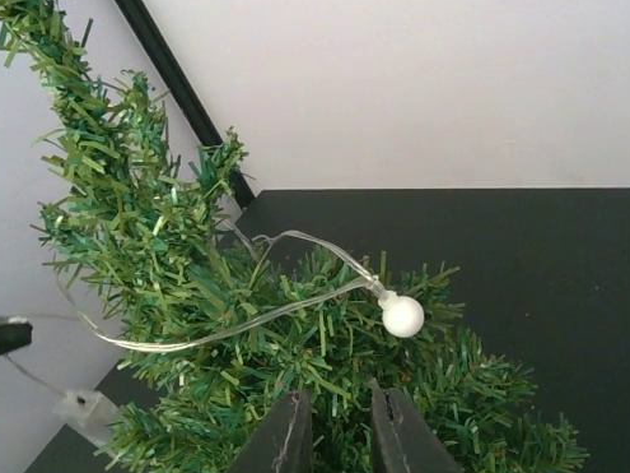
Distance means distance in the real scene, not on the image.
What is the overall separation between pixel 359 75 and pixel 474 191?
0.246 metres

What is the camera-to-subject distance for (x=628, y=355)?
1.556 feet

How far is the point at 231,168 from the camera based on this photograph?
184 millimetres

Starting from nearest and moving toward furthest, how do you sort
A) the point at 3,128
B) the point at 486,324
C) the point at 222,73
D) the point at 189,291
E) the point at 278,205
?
the point at 189,291
the point at 486,324
the point at 3,128
the point at 222,73
the point at 278,205

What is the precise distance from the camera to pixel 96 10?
79.9 cm

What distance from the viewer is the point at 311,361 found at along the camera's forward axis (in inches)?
7.13

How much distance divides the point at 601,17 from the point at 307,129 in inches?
18.32

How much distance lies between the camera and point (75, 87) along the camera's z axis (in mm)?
158

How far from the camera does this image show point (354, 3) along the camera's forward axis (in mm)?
651

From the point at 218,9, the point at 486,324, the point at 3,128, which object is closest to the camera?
the point at 486,324

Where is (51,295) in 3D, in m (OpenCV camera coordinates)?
(-0.403, 0.090, 0.766)

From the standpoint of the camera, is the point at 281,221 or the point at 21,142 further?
the point at 281,221

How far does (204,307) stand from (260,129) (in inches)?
30.39

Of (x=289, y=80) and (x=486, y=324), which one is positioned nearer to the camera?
(x=486, y=324)

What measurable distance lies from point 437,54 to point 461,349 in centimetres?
49.9

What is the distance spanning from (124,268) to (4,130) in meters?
0.650

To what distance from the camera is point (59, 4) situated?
75.3cm

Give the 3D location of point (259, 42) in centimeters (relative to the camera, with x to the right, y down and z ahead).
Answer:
(-8.6, -30.0, 77.5)

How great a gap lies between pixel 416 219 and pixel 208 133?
0.445 meters

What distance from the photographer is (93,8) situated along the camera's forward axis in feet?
2.609

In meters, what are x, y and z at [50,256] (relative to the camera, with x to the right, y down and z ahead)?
(-0.402, 0.031, 0.762)

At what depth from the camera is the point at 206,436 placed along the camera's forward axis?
0.697ft

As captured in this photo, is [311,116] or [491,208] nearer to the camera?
[491,208]
